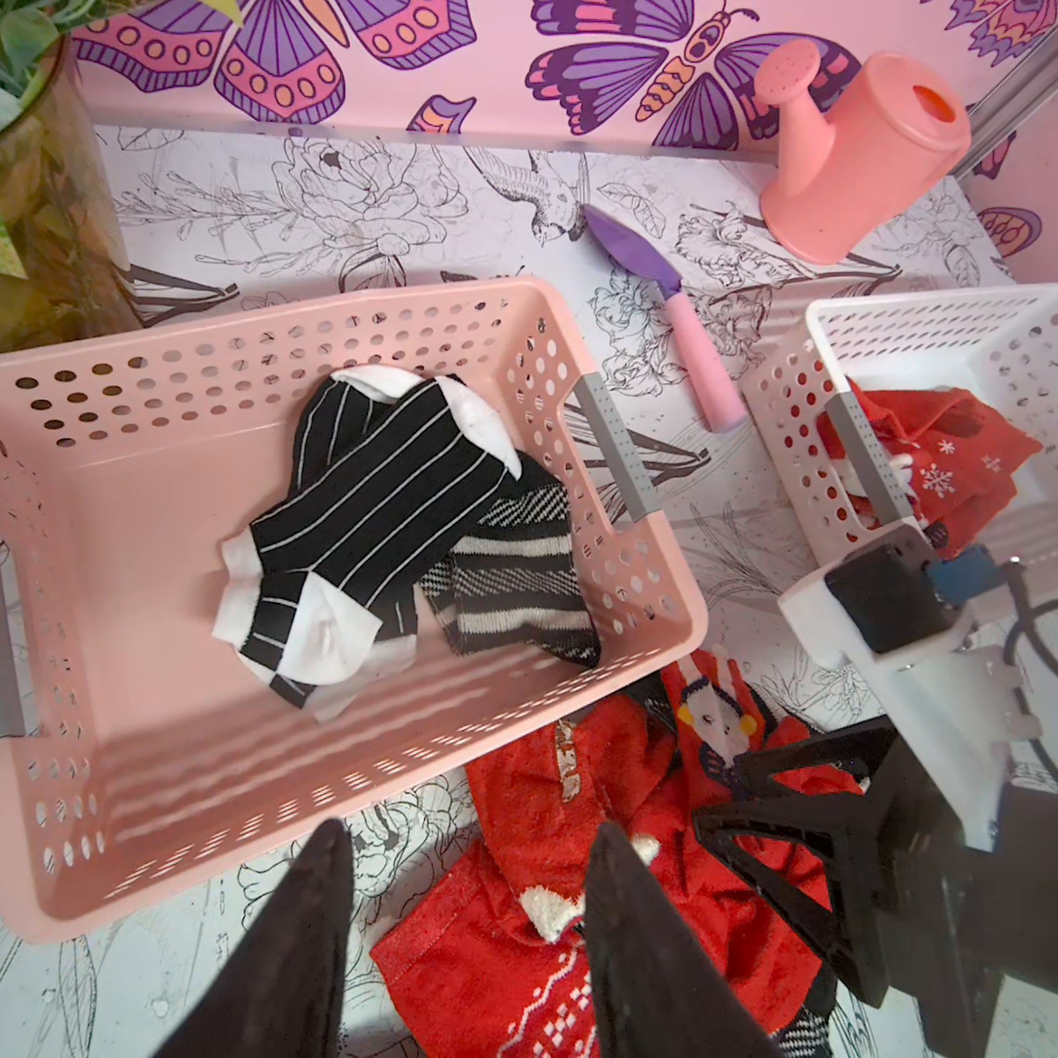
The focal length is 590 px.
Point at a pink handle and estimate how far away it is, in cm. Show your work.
Position in the image: (716, 391)
Edge pixels: (675, 295), (732, 429)
Apparent span = sqrt((732 - 675)^2 + (429 - 295)^2) = 146 px
True span: about 10.4 cm
Depth = focal length * true span / apparent span = 590 * 10.4 / 146 = 42.0 cm
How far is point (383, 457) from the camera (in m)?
0.340
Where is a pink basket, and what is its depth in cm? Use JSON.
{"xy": [110, 446], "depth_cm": 31.6}
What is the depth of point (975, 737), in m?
0.196
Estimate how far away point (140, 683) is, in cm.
29.1
